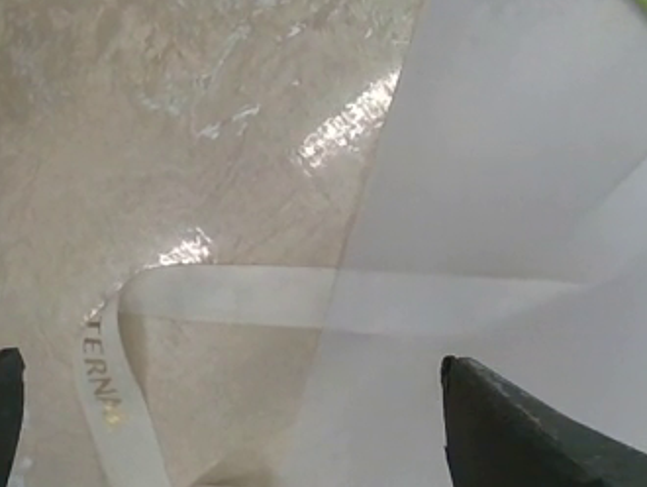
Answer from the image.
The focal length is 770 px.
Does the spot at pixel 524,81 lie beyond 43 centimeters of the camera?
A) No
B) Yes
-> A) No
For this image, determine the depth of the spot at pixel 185,317.
A) 31.4 centimeters
B) 18.7 centimeters
C) 6.6 centimeters
D) 11.1 centimeters
-> A) 31.4 centimeters
Has the spot at pixel 191,399 got more than 50 centimeters of space between it and the camera?
A) No
B) Yes
-> A) No
